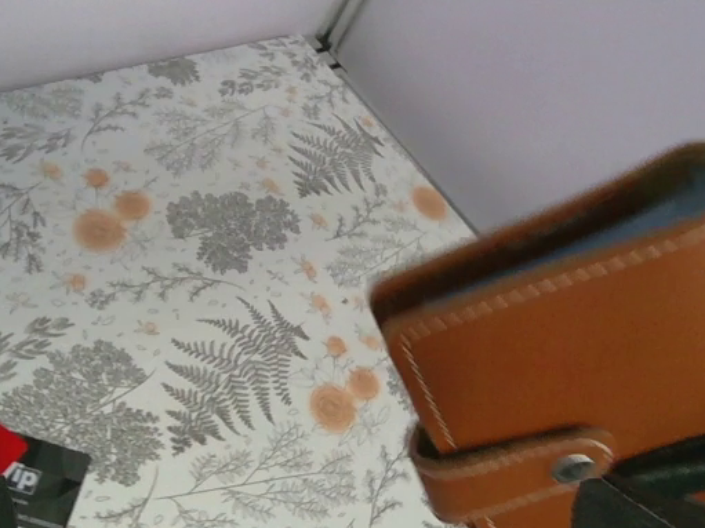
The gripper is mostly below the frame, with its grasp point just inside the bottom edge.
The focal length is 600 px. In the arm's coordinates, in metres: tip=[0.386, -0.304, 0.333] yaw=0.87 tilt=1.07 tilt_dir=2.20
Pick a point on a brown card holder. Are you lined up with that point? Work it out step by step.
Brown card holder: at (571, 330)
Where the gripper would land if lowered straight down: below the image
Gap right in the image ≈ 0.051 m
Gap up in the image ≈ 0.034 m
Image right, in the arm's axes = (cos(yaw), sin(yaw)) = (cos(0.87), sin(0.87)) = (0.645, 0.764)
Image up, in the arm's axes = (-sin(yaw), cos(yaw)) = (-0.764, 0.645)
Move = gap right × image right + gap up × image up = 0.051 × (0.645, 0.764) + 0.034 × (-0.764, 0.645) = (0.007, 0.061) m
New position = tip + move = (0.386, -0.304) + (0.007, 0.061) = (0.393, -0.243) m
Distance to move = √(0.007² + 0.061²) = 0.061 m
Lined up (within 0.02 m)? 0.061 ≥ 0.02, so no
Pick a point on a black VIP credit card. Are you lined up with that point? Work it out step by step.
Black VIP credit card: at (43, 477)
Where the gripper would land if lowered straight down: below the image
Gap right in the image ≈ -0.037 m
Gap up in the image ≈ 0.086 m
Image right, in the arm's axes = (cos(yaw), sin(yaw)) = (cos(0.87), sin(0.87)) = (0.645, 0.764)
Image up, in the arm's axes = (-sin(yaw), cos(yaw)) = (-0.764, 0.645)
Move = gap right × image right + gap up × image up = -0.037 × (0.645, 0.764) + 0.086 × (-0.764, 0.645) = (-0.090, 0.027) m
New position = tip + move = (0.386, -0.304) + (-0.090, 0.027) = (0.296, -0.277) m
Distance to move = √((-0.090)² + 0.027²) = 0.094 m
Lined up (within 0.02 m)? 0.094 ≥ 0.02, so no
